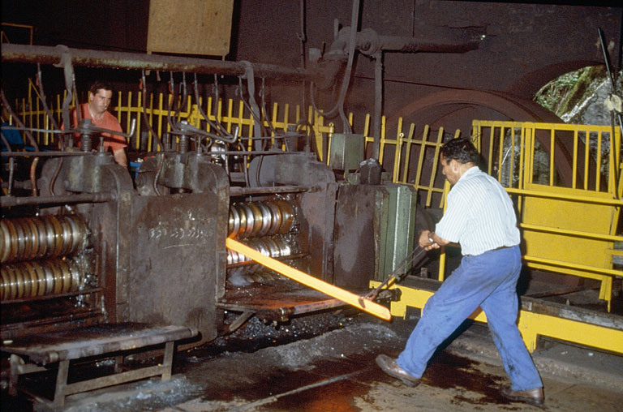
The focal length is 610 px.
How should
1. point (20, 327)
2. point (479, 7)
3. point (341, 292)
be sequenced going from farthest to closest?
point (479, 7) > point (341, 292) > point (20, 327)

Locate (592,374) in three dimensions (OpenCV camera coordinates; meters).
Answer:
(2.48, 1.48, 5.34)

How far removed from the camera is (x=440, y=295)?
16.1 feet

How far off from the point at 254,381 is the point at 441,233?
6.41ft

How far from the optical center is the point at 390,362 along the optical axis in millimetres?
5094

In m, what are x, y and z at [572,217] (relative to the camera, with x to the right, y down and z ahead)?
(3.05, 0.14, 7.09)

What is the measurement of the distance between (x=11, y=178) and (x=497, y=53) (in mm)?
7501

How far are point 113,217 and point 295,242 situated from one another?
230 centimetres

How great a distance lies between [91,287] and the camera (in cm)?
518

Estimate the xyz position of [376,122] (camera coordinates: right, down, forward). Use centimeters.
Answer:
(80, -102, 740)

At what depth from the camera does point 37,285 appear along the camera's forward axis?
4.87 metres

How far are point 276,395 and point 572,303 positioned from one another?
3949 mm

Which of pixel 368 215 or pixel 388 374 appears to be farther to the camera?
pixel 368 215

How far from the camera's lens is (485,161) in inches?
390

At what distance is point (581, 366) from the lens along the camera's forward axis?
5426 millimetres

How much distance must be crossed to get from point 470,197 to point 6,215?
14.2 feet

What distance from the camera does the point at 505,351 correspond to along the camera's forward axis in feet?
16.2

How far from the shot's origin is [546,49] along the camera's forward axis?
917 cm

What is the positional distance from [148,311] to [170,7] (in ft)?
10.5

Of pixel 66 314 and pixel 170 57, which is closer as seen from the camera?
pixel 66 314

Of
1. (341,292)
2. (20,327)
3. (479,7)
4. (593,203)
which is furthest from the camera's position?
(479,7)

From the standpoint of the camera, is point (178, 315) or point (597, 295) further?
point (597, 295)

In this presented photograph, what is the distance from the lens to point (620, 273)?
6184mm
